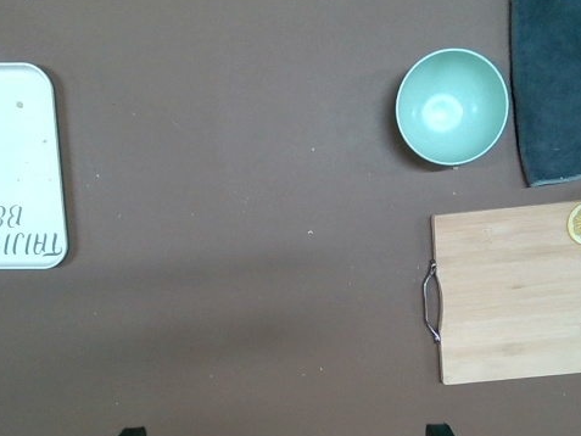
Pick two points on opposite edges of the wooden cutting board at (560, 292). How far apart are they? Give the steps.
Real size ≈ 23.5 cm
Edge pixels: (555, 204), (566, 373)
Size in the image = √((566 - 555)² + (373 - 204)²) = 169 px
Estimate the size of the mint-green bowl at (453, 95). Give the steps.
Real size ≈ 13.3 cm
Edge pixels: (452, 49), (452, 165)
Size in the image = 165 - 49 = 116 px
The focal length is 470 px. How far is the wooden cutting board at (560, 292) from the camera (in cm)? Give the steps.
Distance from the camera = focal length × real size / size in the image = 470 × 23.5 / 169 = 65.4 cm
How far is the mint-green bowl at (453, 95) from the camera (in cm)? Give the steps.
Distance from the camera = focal length × real size / size in the image = 470 × 13.3 / 116 = 53.9 cm
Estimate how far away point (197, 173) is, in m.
0.620
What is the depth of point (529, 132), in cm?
60.4
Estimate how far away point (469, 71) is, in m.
0.562
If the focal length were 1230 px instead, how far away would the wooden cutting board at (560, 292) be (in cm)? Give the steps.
Distance from the camera = focal length × real size / size in the image = 1230 × 23.5 / 169 = 171.0 cm
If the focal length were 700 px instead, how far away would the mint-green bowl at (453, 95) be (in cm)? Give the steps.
Distance from the camera = focal length × real size / size in the image = 700 × 13.3 / 116 = 80.3 cm
